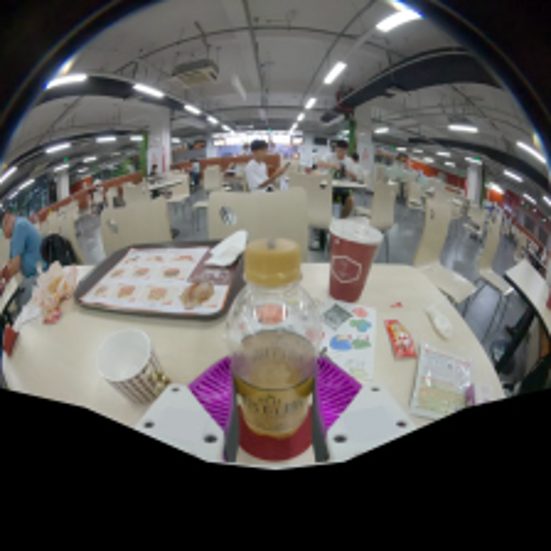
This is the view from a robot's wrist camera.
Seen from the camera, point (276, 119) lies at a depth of 240.9 inches.
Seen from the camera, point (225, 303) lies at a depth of 13.1 inches.
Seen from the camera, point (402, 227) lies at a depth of 136.0 inches.
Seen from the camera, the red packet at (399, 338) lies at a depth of 10.8 inches.
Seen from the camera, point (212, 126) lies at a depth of 236.6 inches.
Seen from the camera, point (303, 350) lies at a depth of 3.7 inches.
